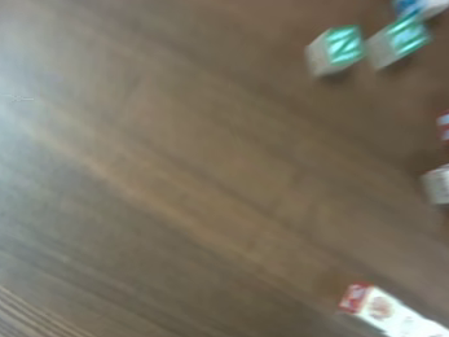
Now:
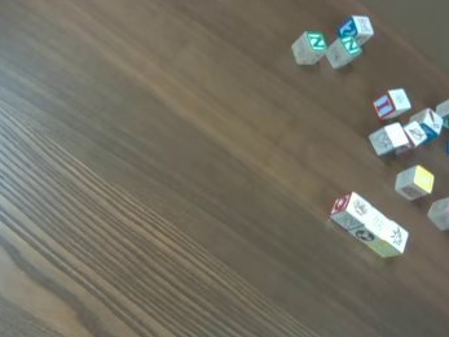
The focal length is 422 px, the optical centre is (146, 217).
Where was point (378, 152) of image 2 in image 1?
[435, 200]
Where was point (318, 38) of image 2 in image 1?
[348, 36]
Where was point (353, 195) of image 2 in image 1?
[373, 290]
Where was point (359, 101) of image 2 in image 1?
[415, 116]
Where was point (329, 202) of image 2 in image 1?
[340, 289]
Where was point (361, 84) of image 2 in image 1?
[424, 86]
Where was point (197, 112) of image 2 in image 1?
[152, 188]
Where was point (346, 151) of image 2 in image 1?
[380, 205]
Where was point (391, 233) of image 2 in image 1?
out of view
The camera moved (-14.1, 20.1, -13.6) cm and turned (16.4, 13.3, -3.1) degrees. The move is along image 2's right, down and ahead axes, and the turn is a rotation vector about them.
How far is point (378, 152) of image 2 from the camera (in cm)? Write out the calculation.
In image 1: (435, 200)
Lens distortion: small
Corrected for the turn = (435, 200) rotated by (-16.4, -13.3, 3.1) degrees = (313, 330)
Disparity in y = 330 - 152 = 178 px
Pixels from centre = 330 - 217 = 113 px
Depth = (focal length * move down - pixels from centre * move ahead) / disparity = (422 * 20.1 - 113 * (-13.6)) / 178 = (8482.2 - (-1536.8)) / 178 = 10019 / 178 = 56.3 cm
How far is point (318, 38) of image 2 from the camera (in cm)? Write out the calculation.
In image 1: (348, 36)
Lens distortion: small
Corrected for the turn = (348, 36) rotated by (-16.4, -13.3, 3.1) degrees = (233, 182)
Disparity in y = 182 - 38 = 144 px
Pixels from centre = 182 - 217 = -35 px
Depth = (focal length * move down - pixels from centre * move ahead) / disparity = (422 * 20.1 - (-35) * (-13.6)) / 144 = (8482.2 - 476) / 144 = 8006.2 / 144 = 55.6 cm
